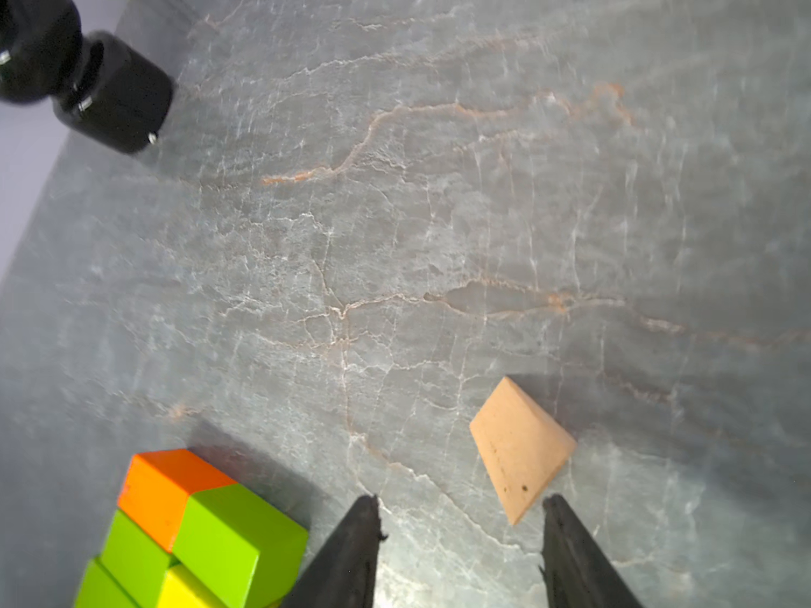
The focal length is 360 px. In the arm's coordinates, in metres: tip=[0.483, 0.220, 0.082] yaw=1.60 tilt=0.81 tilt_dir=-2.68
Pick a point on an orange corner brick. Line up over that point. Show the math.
Orange corner brick: pixel (168, 476)
Where the gripper would land: (499, 495)
Offset right in the image ≈ -0.201 m
Offset up in the image ≈ -0.008 m (as if seen from straight overhead; perspective puts the point's pixel above the landing spot)
Image right, in the arm's axes = (cos(yaw), sin(yaw)) = (cos(1.60), sin(1.60)) = (-0.029, 1.000)
Image up, in the arm's axes = (-sin(yaw), cos(yaw)) = (-1.000, -0.029)
Move = offset right * image right + offset up * image up = -0.201 * (-0.029, 1.000) + (-0.008) * (-1.000, -0.029) = (0.014, -0.201) m
Target = tip + move = (0.483, 0.220) + (0.014, -0.201) = (0.497, 0.019) m
Length of the move = sqrt(0.014^2 + (-0.201)^2) = 0.201 m
Lined up before the move (within 0.02 m)? 0.201 >= 0.02, so no
